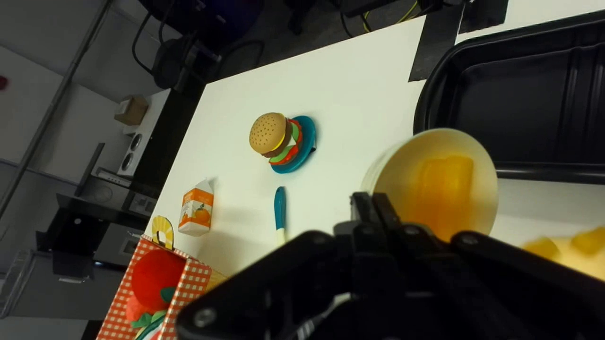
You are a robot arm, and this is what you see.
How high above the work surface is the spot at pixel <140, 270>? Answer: Its height is 4.7 in.
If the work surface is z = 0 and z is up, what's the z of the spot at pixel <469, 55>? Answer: It's 0.7 in up.
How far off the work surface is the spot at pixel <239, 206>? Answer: It's 0.0 in up.
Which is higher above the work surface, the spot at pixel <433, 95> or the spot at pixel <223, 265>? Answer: It's the spot at pixel <433, 95>.
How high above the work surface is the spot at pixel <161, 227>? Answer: Its height is 4.4 in.
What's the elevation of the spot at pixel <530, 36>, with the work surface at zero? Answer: It's 0.8 in up.
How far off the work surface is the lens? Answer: The camera is at 12.9 in.
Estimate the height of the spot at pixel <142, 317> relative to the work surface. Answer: It's 3.7 in up.
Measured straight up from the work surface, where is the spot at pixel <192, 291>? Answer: It's 3.1 in up.
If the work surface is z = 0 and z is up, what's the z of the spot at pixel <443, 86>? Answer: Its height is 0.8 in.
